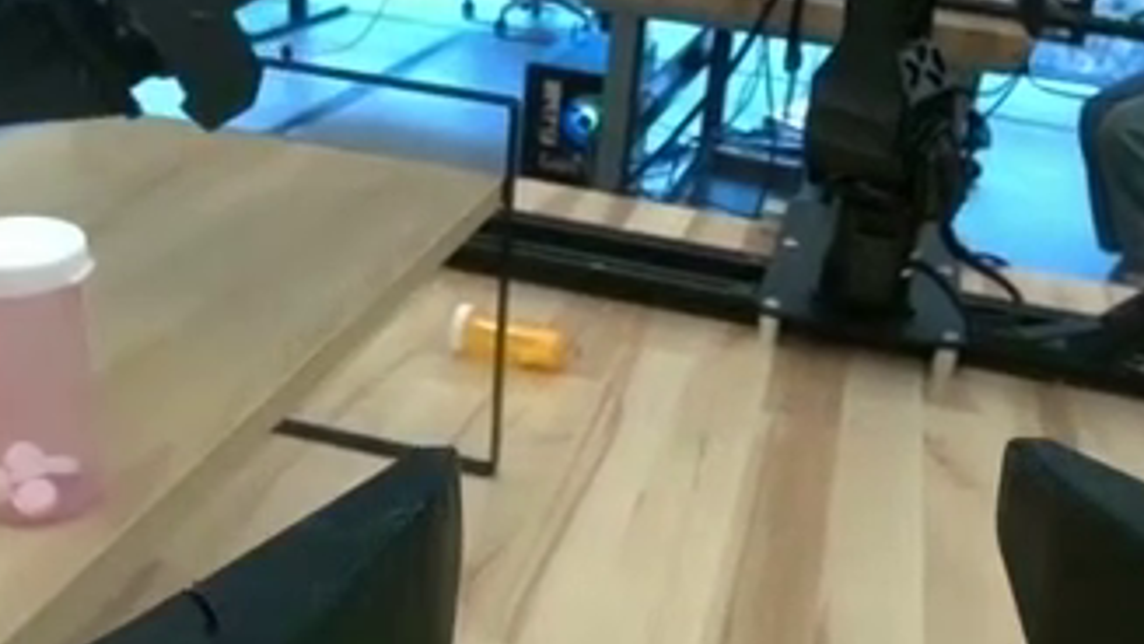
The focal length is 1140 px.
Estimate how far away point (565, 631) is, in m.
0.443
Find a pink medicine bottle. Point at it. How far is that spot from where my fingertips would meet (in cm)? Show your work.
Where the fingertips would meet: at (732, 496), depth ≈ 11.0 cm
Pink medicine bottle: at (12, 257), depth ≈ 22.4 cm
Forward = object depth − fingertip depth = 22.4 − 11.0 = 11.4 cm
Right of the fingertips ≈ -13.2 cm
Down from the fingertips ≈ -2.7 cm
Distance = √(forward² + right² + down²) = √(11.4² + (-13.2)² + (-2.7)²) = 17.6 cm
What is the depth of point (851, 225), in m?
0.685
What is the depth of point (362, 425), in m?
0.559
